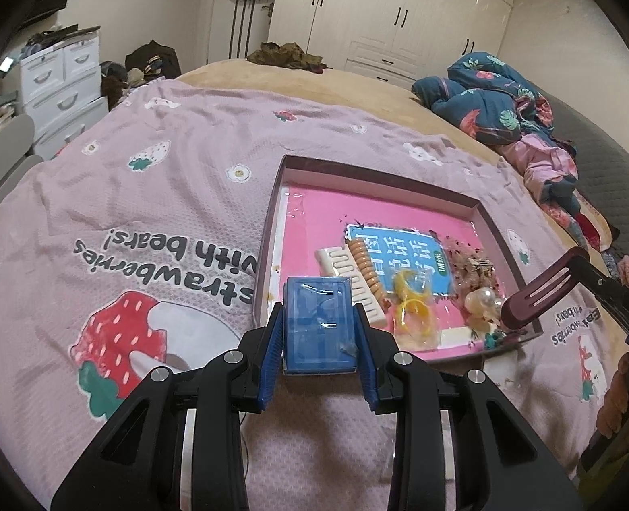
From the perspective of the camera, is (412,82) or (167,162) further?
(412,82)

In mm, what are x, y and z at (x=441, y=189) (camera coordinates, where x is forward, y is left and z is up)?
(308, -180, 93)

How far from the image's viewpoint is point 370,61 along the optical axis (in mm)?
1833

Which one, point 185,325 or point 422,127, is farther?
point 422,127

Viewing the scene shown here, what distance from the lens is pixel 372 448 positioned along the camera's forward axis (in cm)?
13.0

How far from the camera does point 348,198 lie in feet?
0.99

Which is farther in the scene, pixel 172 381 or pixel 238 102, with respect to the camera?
pixel 238 102

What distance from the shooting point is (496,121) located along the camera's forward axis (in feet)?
2.40

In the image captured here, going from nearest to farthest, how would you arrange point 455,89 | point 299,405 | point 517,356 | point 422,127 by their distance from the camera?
point 299,405
point 517,356
point 422,127
point 455,89

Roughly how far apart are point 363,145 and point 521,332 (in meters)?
0.37

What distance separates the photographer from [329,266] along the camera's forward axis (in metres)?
0.18

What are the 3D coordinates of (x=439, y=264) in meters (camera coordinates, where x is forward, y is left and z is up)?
(0.258, -0.143, -0.011)

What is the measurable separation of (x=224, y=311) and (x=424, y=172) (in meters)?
0.39

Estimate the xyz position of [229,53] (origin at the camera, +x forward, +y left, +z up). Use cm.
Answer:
(215.0, 104.8, 245.9)

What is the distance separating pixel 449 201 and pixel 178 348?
37.1 cm

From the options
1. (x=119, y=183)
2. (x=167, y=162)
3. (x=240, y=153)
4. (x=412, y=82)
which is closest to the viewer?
(x=119, y=183)

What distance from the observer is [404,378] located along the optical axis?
0.07m

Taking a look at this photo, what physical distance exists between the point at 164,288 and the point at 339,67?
101.41 inches

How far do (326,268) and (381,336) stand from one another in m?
0.10

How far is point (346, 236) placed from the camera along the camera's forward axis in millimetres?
259

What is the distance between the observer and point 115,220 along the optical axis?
20.1 cm

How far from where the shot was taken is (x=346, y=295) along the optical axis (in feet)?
0.34

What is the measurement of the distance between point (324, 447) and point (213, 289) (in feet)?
0.48
